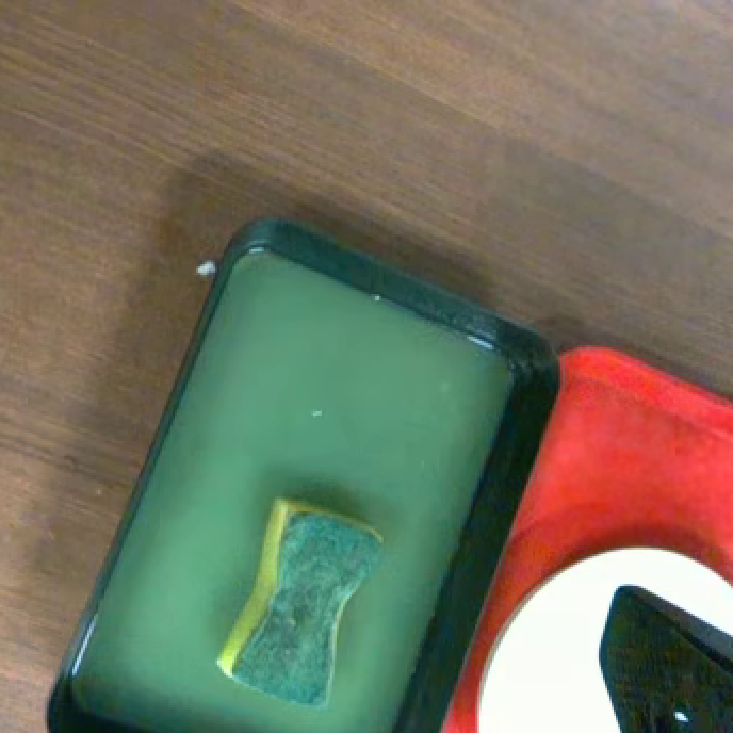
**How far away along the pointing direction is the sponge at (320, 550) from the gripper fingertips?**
20.3 cm

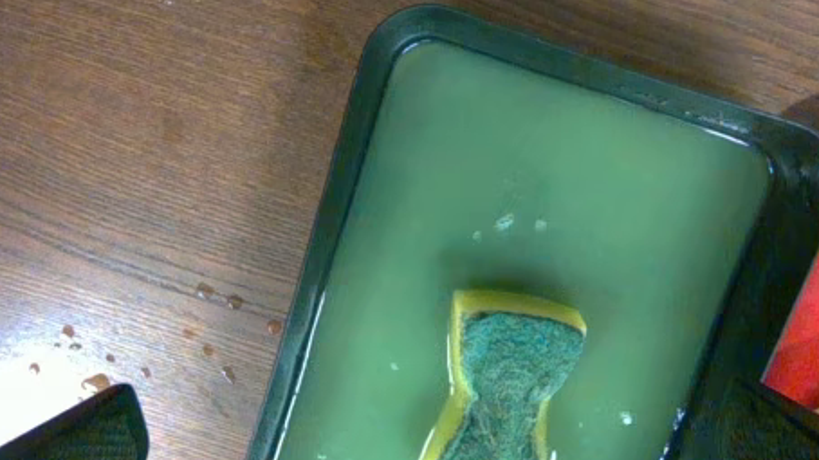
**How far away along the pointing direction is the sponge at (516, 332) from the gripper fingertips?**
12.3 cm

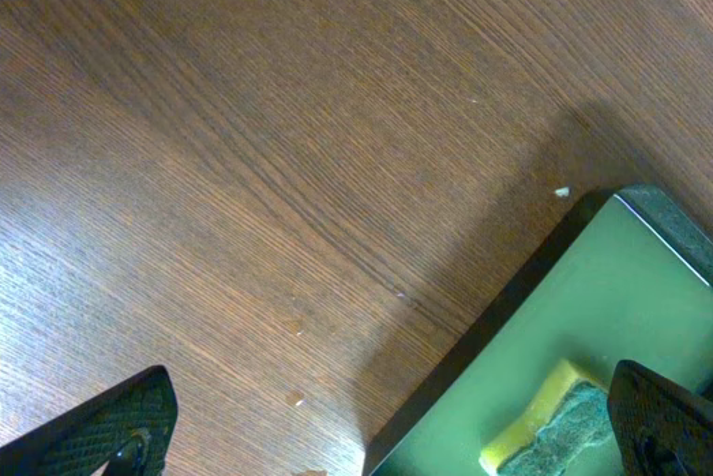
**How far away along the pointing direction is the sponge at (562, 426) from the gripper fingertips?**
13.6 cm

